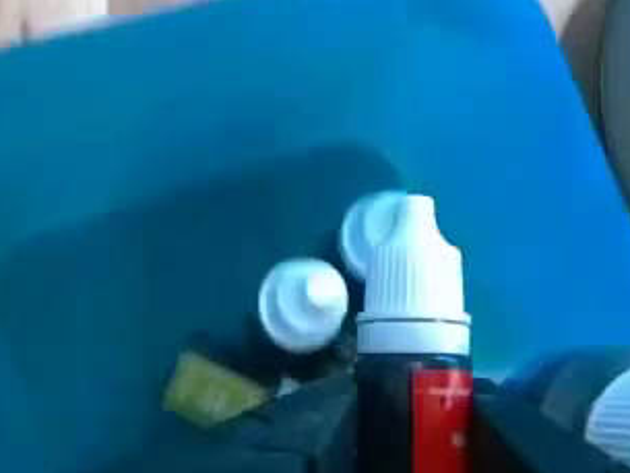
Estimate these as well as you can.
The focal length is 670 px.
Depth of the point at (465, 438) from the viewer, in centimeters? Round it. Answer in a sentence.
The point at (465, 438) has a depth from the camera of 9 centimeters.
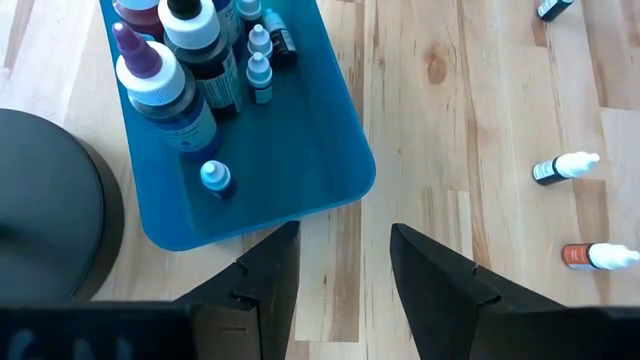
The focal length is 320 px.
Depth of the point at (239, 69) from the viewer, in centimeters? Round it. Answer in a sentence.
The point at (239, 69) has a depth from the camera of 26 centimeters.
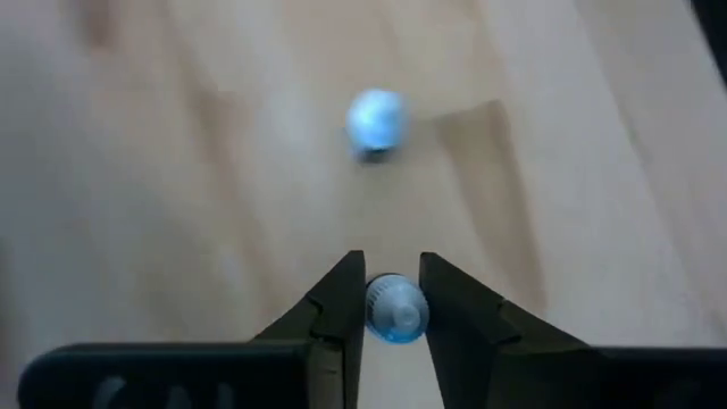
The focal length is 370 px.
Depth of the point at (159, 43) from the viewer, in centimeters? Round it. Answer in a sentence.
The point at (159, 43) has a depth from the camera of 15 centimeters.
